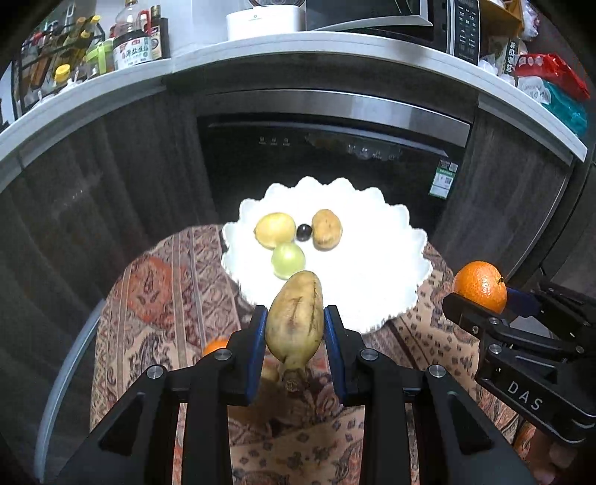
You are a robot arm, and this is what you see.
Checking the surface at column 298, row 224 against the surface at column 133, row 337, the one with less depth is the surface at column 133, row 337.
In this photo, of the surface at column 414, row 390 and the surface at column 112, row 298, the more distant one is the surface at column 112, row 298.
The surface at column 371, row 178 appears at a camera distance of 44.3 cm.
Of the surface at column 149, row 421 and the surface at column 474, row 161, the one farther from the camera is the surface at column 474, row 161.
